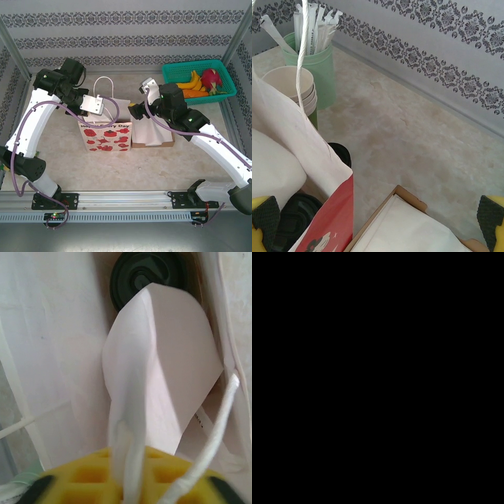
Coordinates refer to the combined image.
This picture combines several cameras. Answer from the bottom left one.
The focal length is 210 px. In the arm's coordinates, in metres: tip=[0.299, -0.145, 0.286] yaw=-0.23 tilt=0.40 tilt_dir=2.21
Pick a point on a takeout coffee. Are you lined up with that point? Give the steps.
Takeout coffee: pixel (146, 275)
Where the gripper would land: (182, 370)
Gap right in the image: about -0.031 m
Gap up in the image: about 0.116 m
Image right, in the arm's axes = (cos(yaw), sin(yaw)) = (cos(-0.23), sin(-0.23)) = (0.974, -0.228)
Image up, in the arm's axes = (-sin(yaw), cos(yaw)) = (0.228, 0.974)
Move = gap right * image right + gap up * image up = -0.031 * (0.974, -0.228) + 0.116 * (0.228, 0.974) = (-0.004, 0.120) m
New position = tip + move = (0.299, -0.145) + (-0.004, 0.120) = (0.295, -0.025) m
Distance to move = sqrt((-0.004)^2 + 0.120^2) = 0.120 m
Lined up (within 0.02 m)? 0.120 >= 0.02, so no
